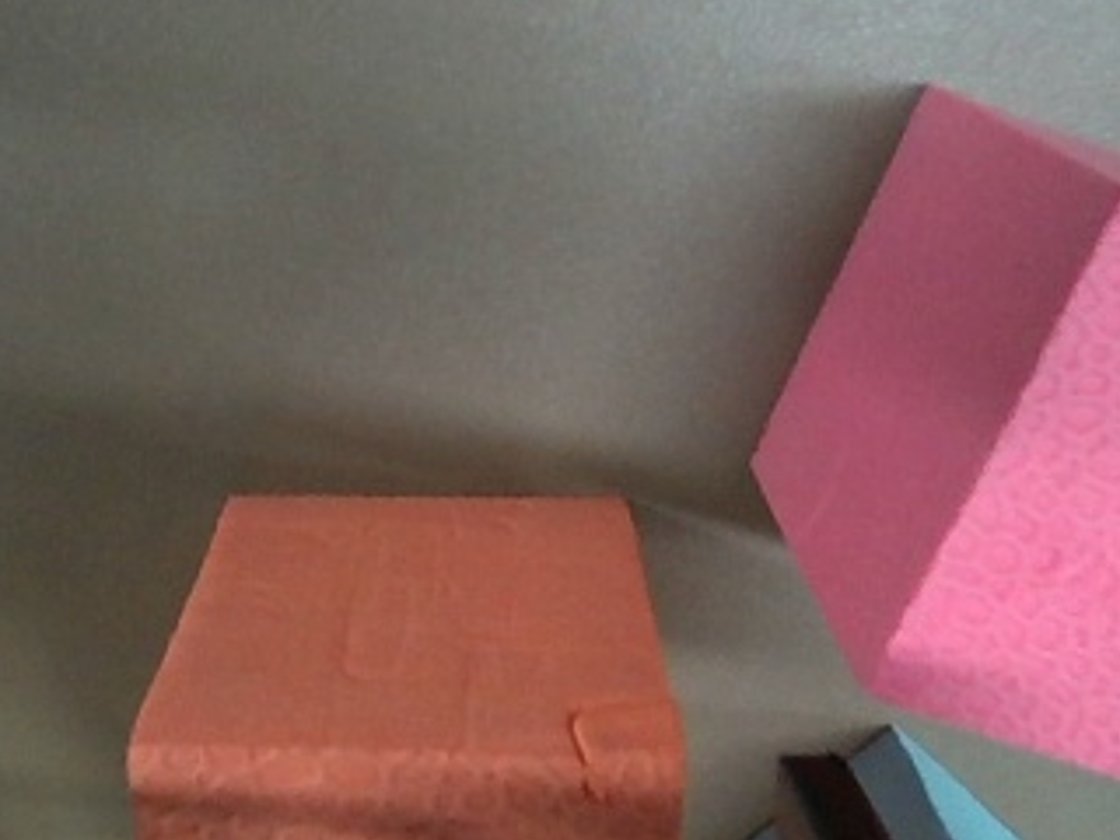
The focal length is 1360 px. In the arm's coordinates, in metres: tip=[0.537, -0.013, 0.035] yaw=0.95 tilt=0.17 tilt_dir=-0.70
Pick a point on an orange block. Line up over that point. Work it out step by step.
Orange block: pixel (404, 810)
Where the gripper would land: (380, 782)
Error right in the image ≈ 0.004 m
Error up in the image ≈ 0.018 m (as if seen from straight overhead; perspective puts the point's pixel below the landing spot)
Image right, in the arm's axes = (cos(yaw), sin(yaw)) = (cos(0.95), sin(0.95)) = (0.582, 0.813)
Image up, in the arm's axes = (-sin(yaw), cos(yaw)) = (-0.813, 0.582)
Move = error right × image right + error up × image up = 0.004 × (0.582, 0.813) + 0.018 × (-0.813, 0.582) = (-0.012, 0.014) m
Goal = tip + move = (0.537, -0.013) + (-0.012, 0.014) = (0.525, 0.001) m
Length of the move = √((-0.012)² + 0.014²) = 0.018 m
Lined up already (within 0.02 m)? 0.018 < 0.02, so yes
